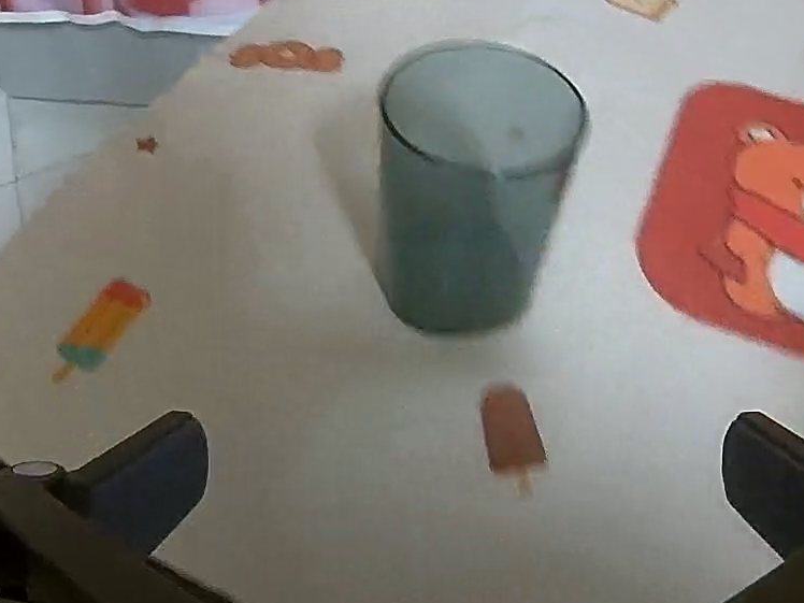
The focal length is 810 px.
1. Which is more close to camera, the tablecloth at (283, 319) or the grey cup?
The grey cup is nearer.
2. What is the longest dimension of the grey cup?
I'd put the grey cup at 10.9 cm.
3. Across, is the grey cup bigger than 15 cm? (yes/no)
no
